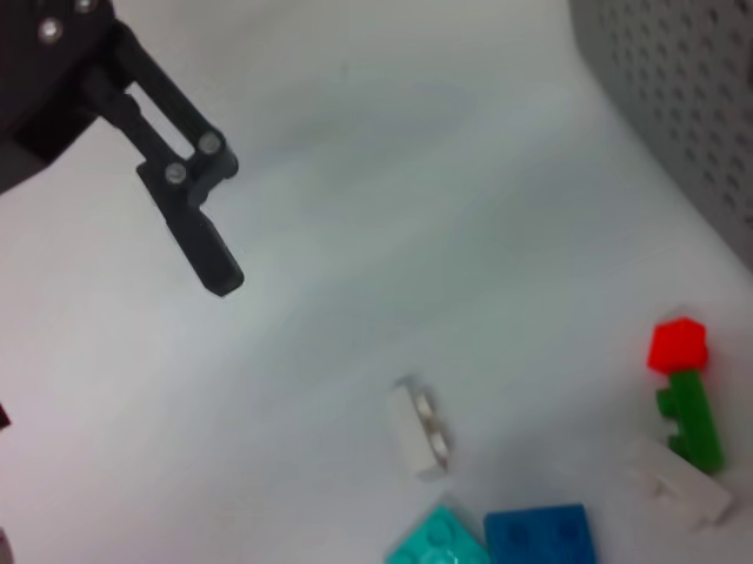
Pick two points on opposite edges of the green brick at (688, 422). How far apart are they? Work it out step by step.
Physical span ≈ 3.1 cm
Edge pixels: (674, 374), (702, 470)
Span in the image = sqrt((702 - 674)^2 + (470 - 374)^2) = 100 px
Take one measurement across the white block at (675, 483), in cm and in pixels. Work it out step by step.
Physical span ≈ 1.5 cm
Edge pixels: (664, 500), (690, 464)
Span in the image = sqrt((690 - 664)^2 + (500 - 464)^2) = 44 px
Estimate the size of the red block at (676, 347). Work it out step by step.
Physical span ≈ 1.6 cm
Edge pixels: (673, 321), (679, 370)
Span in the image = sqrt((679 - 673)^2 + (370 - 321)^2) = 49 px
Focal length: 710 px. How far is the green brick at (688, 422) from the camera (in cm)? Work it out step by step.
Depth = focal length * physical span / span in the image = 710 * 3.1 / 100 = 22.0 cm
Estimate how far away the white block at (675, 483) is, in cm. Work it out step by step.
Depth = focal length * physical span / span in the image = 710 * 1.5 / 44 = 24.2 cm
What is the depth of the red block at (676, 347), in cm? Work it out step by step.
Depth = focal length * physical span / span in the image = 710 * 1.6 / 49 = 23.2 cm
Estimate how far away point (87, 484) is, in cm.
30.3
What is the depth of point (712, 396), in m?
0.24
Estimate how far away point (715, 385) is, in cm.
24.3
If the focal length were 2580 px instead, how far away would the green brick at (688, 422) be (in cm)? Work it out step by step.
Depth = focal length * physical span / span in the image = 2580 * 3.1 / 100 = 80.0 cm
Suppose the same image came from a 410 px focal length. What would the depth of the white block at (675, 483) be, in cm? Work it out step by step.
Depth = focal length * physical span / span in the image = 410 * 1.5 / 44 = 14.0 cm
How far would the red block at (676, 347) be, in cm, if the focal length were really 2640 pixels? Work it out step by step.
Depth = focal length * physical span / span in the image = 2640 * 1.6 / 49 = 86.2 cm
